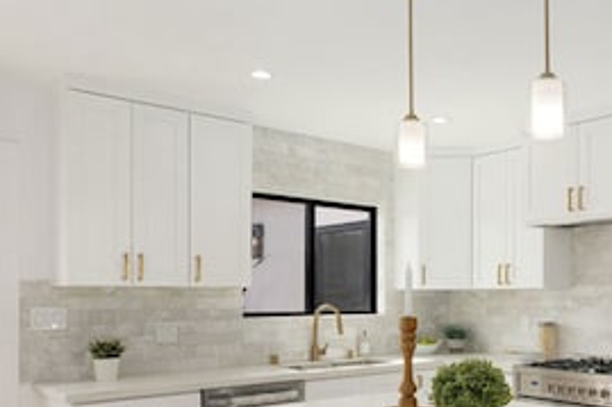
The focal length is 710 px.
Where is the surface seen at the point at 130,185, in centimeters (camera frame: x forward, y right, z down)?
(410, -88, -7)

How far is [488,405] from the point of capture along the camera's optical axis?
75.5 inches

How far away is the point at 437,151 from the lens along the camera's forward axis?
5091mm

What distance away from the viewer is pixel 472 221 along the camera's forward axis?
4.99 meters

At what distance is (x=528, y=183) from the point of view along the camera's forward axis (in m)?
4.48

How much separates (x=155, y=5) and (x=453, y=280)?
2826 millimetres

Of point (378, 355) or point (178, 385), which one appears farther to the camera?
point (378, 355)

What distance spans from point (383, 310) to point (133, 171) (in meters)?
2.08

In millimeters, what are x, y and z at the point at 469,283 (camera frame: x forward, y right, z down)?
(4916, 1160, 562)

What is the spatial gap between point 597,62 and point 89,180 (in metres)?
2.60

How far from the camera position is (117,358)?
4062 millimetres

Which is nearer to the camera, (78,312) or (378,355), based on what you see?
(78,312)

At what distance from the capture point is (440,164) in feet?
16.7

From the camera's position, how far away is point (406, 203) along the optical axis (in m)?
5.15

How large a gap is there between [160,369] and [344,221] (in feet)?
5.52

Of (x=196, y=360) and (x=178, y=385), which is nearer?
(x=178, y=385)

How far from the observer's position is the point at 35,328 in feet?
13.4

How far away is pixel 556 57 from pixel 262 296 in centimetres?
258

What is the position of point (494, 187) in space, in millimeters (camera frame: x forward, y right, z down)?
(4869, 1320, -116)

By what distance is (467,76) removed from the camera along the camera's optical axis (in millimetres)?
3559

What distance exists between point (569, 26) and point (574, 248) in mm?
2230
